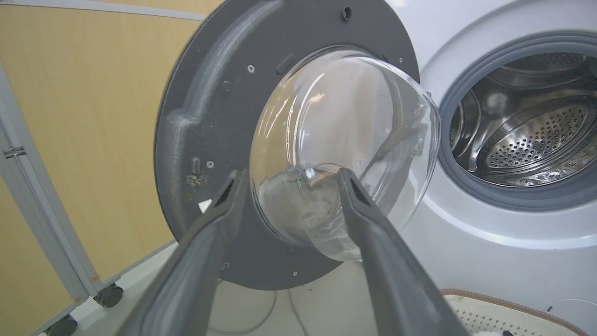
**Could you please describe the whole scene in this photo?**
A front-loading washing machine stands open, with its round door swung out and the perforated metal drum visible inside. Two dark gripper fingers reach in from the bottom of the view. Behind the door are wood-toned panels in a metal frame on wheels, and part of a basket shows at the lower right.

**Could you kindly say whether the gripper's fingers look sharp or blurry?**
They look somewhat blurry.

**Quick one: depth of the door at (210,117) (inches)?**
8.8

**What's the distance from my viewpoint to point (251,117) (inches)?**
9.8

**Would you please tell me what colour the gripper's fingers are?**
Dark grey

